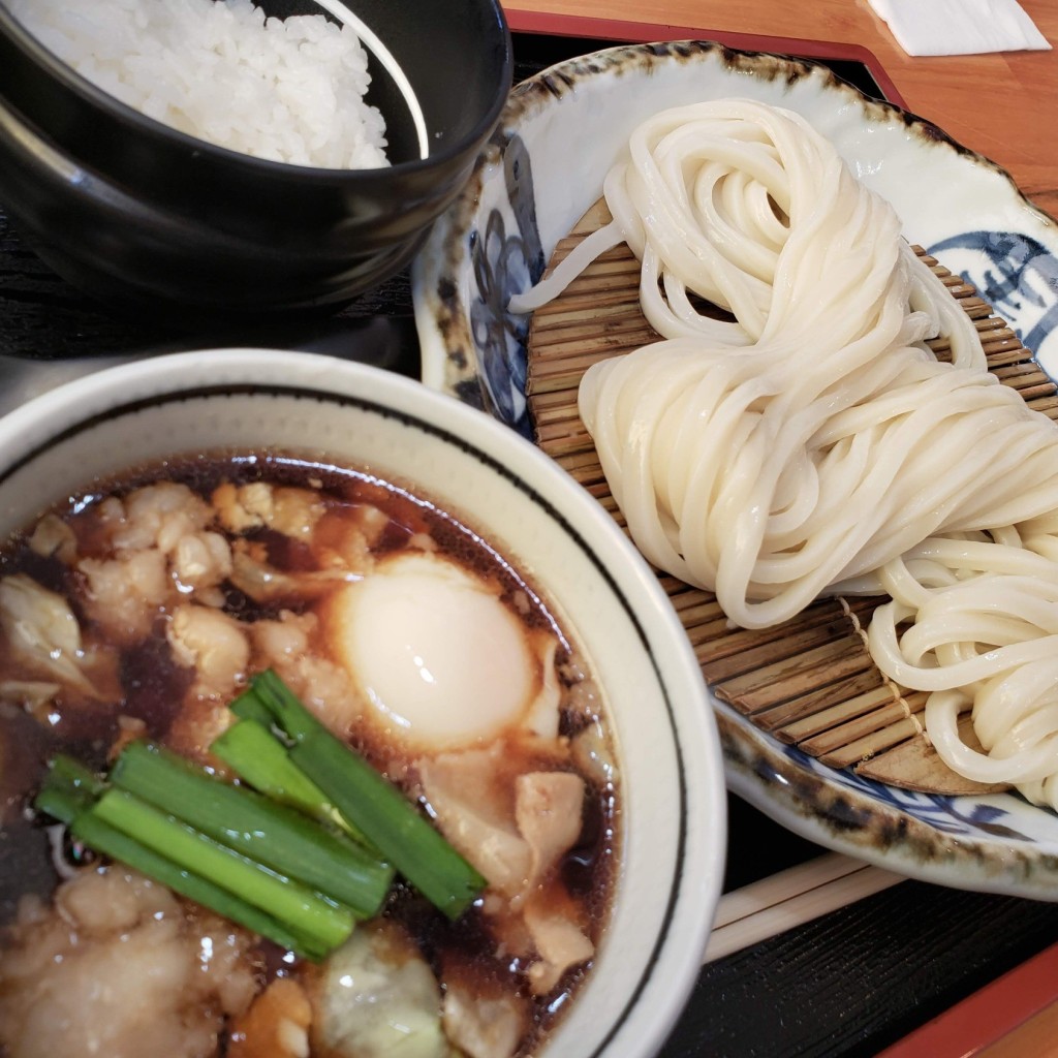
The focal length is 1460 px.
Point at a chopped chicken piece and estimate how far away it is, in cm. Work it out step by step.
Position in the image: (477, 814)
Edge pixels: (444, 753), (519, 892)
Span in the image = sqrt((519 - 444)^2 + (892 - 753)^2) = 158 px
Physical span ≈ 2.8 cm
Depth = focal length * physical span / span in the image = 1460 * 2.8 / 158 = 25.9 cm
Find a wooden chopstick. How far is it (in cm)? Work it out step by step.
Position in the image: (791, 899)
Edge pixels: (709, 937), (897, 874)
Span in the image = sqrt((897 - 709)^2 + (937 - 874)^2) = 198 px
Physical span ≈ 4.3 cm
Depth = focal length * physical span / span in the image = 1460 * 4.3 / 198 = 31.7 cm
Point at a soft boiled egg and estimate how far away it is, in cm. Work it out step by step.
Position in the image: (435, 652)
Edge pixels: (350, 584), (516, 721)
Span in the image = sqrt((516 - 350)^2 + (721 - 584)^2) = 215 px
Physical span ≈ 4.1 cm
Depth = focal length * physical span / span in the image = 1460 * 4.1 / 215 = 27.8 cm
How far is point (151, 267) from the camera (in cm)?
30.0
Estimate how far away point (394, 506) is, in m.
0.284
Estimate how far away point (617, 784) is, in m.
0.267
